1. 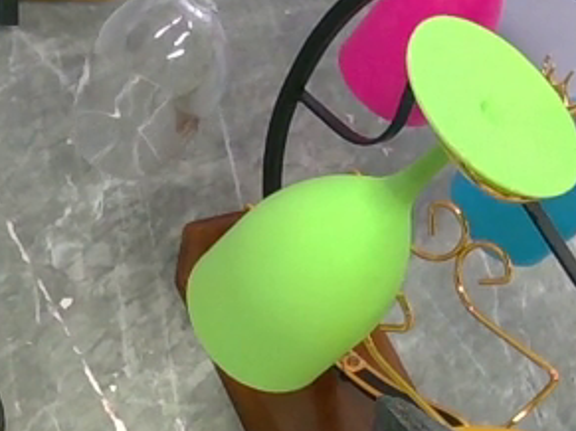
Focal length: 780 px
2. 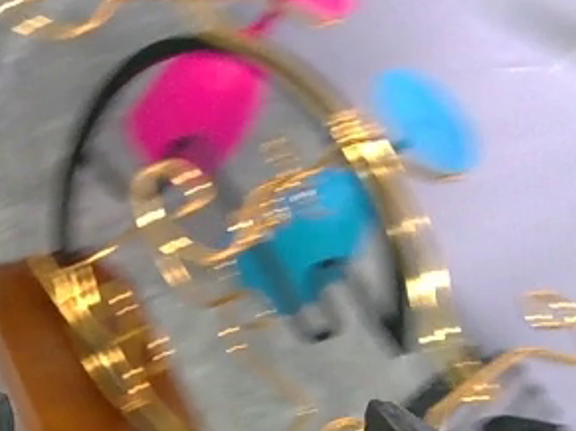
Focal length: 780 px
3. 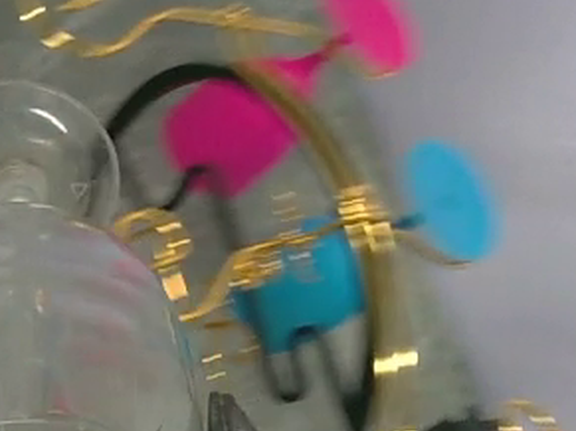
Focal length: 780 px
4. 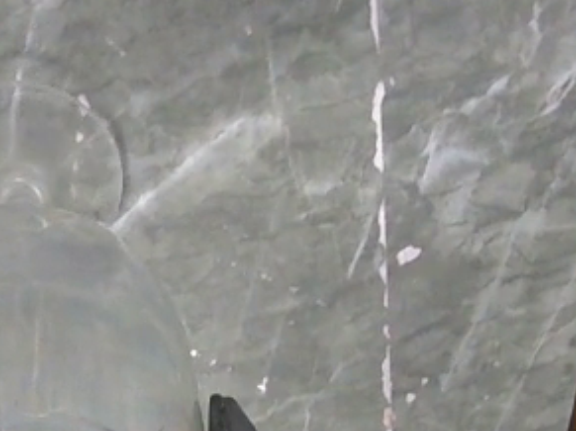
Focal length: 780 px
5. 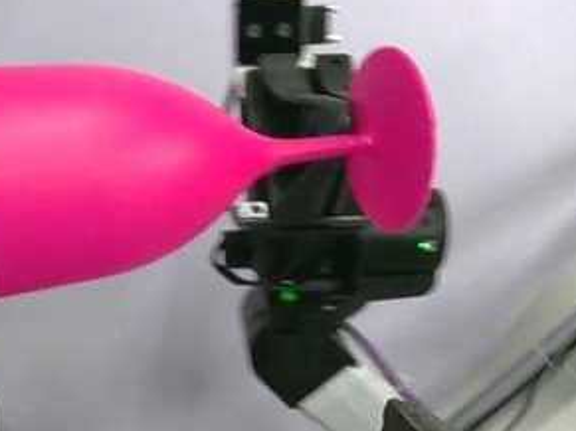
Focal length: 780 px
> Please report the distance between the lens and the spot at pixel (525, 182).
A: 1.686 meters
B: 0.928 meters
B: 0.928 meters
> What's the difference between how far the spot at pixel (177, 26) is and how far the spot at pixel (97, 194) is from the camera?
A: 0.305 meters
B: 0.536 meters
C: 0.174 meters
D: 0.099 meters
B: 0.536 meters
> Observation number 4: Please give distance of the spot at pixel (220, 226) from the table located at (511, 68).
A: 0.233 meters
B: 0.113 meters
B: 0.113 meters
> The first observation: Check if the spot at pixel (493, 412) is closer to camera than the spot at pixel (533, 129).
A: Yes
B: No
B: No
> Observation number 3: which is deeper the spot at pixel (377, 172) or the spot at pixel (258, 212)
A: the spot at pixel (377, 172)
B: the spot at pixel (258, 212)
A: the spot at pixel (377, 172)
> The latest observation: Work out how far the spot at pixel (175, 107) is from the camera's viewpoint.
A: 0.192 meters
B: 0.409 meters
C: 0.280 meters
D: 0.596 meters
C: 0.280 meters
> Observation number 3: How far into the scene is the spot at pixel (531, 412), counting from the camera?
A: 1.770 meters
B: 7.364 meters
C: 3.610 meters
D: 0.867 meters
D: 0.867 meters
